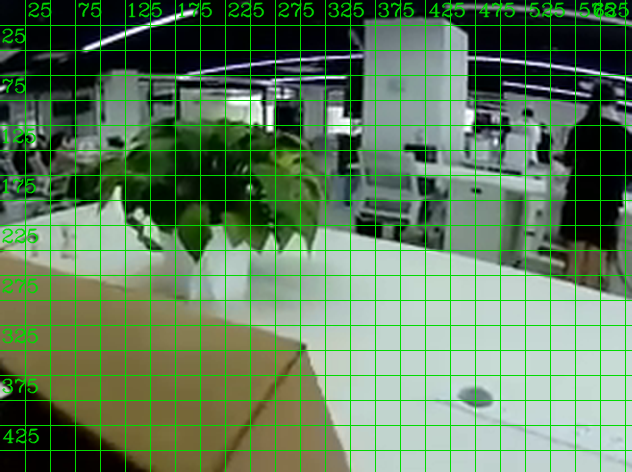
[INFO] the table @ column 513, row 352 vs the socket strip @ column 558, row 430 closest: the socket strip
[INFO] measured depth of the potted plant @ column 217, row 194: 667mm
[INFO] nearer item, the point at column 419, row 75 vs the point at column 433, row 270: the point at column 433, row 270
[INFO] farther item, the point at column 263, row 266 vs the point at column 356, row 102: the point at column 356, row 102
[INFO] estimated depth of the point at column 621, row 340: 650mm
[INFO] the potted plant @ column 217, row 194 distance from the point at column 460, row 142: 5539mm
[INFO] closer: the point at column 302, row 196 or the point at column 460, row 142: the point at column 302, row 196
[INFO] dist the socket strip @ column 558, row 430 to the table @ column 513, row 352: 185mm
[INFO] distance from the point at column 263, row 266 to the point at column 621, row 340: 679mm
